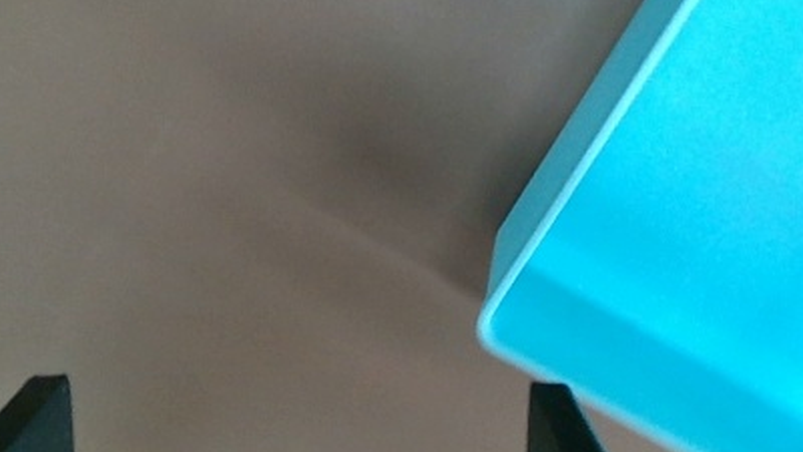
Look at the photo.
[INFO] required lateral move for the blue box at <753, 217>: right
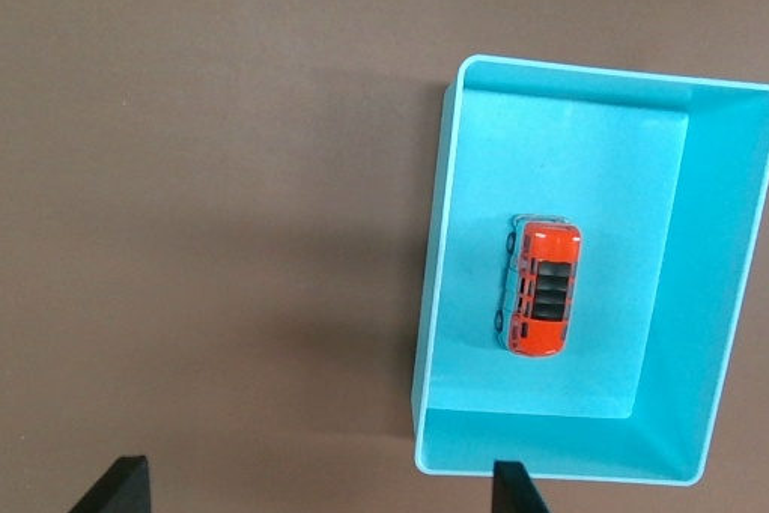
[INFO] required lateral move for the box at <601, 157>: right
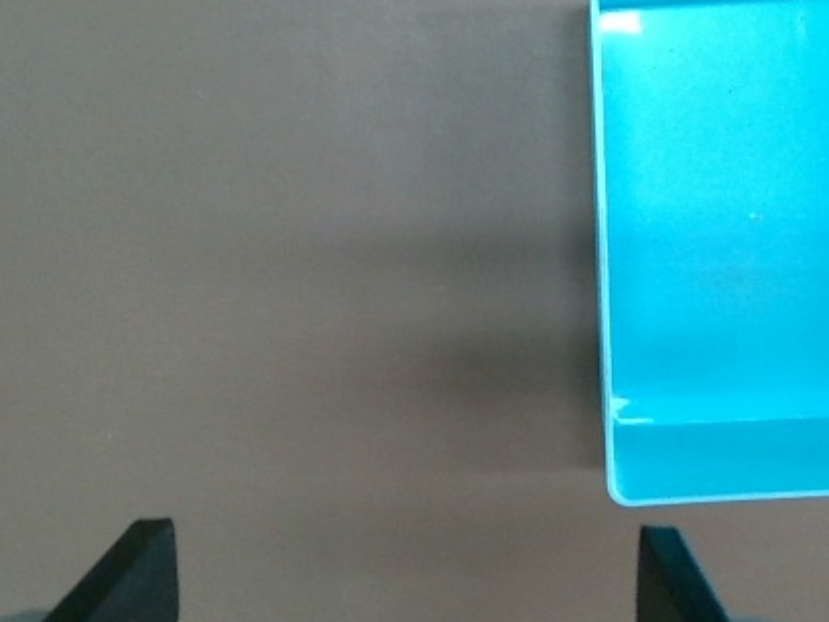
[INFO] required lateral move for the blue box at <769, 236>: right
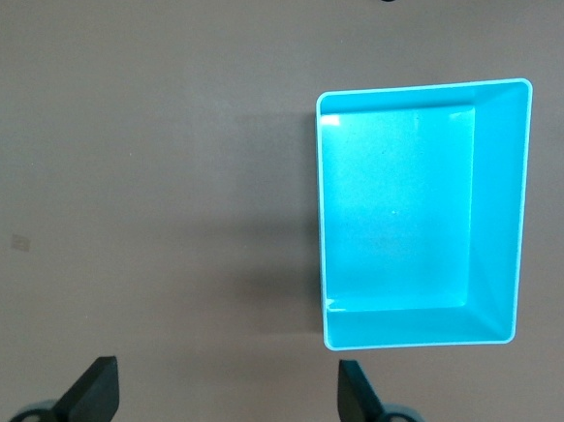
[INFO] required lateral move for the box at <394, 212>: right
